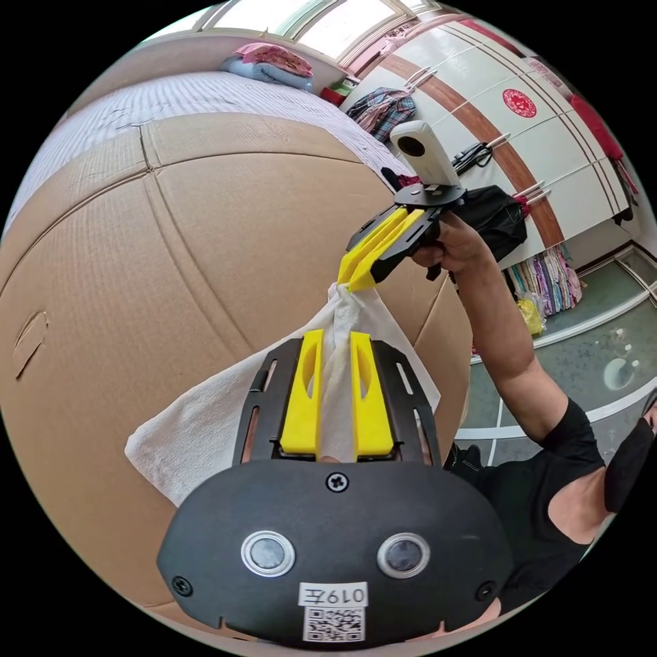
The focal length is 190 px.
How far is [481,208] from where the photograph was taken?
1.427 metres

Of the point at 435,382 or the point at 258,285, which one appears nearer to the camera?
the point at 258,285

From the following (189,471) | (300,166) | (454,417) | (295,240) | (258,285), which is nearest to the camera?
(189,471)

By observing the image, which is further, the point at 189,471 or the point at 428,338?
the point at 428,338

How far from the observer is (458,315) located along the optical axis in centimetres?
67.5

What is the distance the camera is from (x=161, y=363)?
16.7 centimetres

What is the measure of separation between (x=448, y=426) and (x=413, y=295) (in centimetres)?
38.3

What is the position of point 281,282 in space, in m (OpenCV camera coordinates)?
(-0.075, -0.078, 0.282)

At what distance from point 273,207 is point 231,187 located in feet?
0.309

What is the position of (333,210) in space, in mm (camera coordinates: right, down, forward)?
(7, -297, 411)

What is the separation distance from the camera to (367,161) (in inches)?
28.31

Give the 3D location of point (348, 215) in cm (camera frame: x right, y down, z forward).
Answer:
(4.4, -30.1, 43.8)

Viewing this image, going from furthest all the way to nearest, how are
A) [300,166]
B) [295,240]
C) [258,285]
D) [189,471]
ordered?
[300,166] > [295,240] > [258,285] > [189,471]

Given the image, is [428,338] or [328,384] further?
[428,338]

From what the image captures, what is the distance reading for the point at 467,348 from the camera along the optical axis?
25.40 inches

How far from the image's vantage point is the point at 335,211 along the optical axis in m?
0.413

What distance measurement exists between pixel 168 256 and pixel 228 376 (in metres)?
0.187

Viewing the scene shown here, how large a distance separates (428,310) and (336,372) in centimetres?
40.8

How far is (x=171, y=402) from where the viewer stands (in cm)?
16.0

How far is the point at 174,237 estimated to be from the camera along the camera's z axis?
20.2 cm

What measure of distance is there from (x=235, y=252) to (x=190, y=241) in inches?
2.85

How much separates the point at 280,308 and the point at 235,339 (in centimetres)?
7.9

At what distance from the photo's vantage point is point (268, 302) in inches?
10.33
